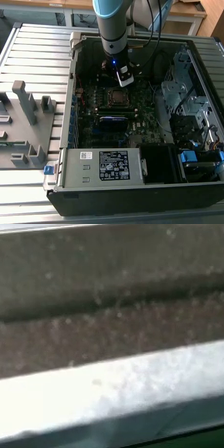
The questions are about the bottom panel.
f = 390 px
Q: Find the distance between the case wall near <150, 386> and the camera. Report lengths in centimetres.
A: It's about 3.5 centimetres away.
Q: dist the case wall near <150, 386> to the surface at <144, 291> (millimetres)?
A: Roughly 9 millimetres.
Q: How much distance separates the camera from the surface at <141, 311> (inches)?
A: The surface at <141, 311> sits about 1.5 inches away.
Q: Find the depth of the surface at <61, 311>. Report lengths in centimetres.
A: Estimated at 3.6 centimetres.
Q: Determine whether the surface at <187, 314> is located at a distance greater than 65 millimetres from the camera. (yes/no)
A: No.
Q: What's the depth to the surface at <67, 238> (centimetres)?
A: About 3.8 centimetres.
